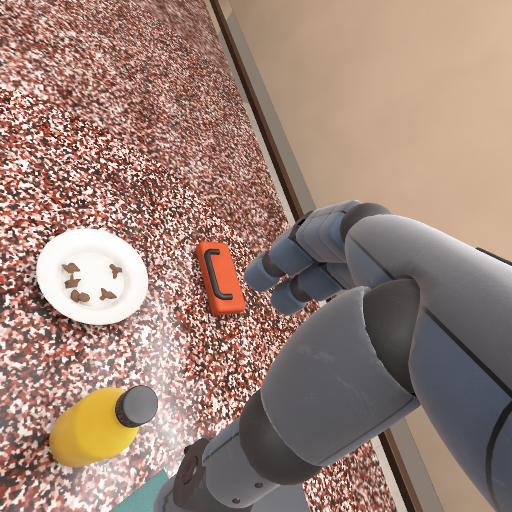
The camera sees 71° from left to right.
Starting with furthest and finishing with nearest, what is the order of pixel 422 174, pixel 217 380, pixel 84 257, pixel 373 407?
pixel 422 174
pixel 217 380
pixel 84 257
pixel 373 407

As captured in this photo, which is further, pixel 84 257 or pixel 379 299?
pixel 84 257

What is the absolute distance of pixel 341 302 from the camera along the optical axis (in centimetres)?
7.6

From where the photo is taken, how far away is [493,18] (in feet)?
2.50

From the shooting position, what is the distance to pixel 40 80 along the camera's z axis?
63.7cm

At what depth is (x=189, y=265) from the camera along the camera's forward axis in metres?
0.64

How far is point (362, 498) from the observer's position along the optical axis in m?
0.63

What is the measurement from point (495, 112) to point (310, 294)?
2.684 ft

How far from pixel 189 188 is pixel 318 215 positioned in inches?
25.04

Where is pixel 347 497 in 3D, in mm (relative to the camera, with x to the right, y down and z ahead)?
(157, 415, 614)

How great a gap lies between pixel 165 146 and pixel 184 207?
0.509 feet

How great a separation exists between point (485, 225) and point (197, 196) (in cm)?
61.1

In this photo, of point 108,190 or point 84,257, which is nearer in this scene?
point 84,257

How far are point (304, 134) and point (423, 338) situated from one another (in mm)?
1163

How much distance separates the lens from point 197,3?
1.21 m

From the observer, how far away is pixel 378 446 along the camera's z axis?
2.02 m

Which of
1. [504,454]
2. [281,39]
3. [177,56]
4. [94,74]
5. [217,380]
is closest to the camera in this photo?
[504,454]

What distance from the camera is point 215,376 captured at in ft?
1.87

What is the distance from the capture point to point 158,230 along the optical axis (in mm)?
639

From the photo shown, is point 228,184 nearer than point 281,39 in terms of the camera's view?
Yes

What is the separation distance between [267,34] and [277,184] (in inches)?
56.81

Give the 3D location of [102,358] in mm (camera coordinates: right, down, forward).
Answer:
(-205, 137, 476)

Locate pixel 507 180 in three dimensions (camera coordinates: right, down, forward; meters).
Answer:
(0.514, -0.154, 0.730)
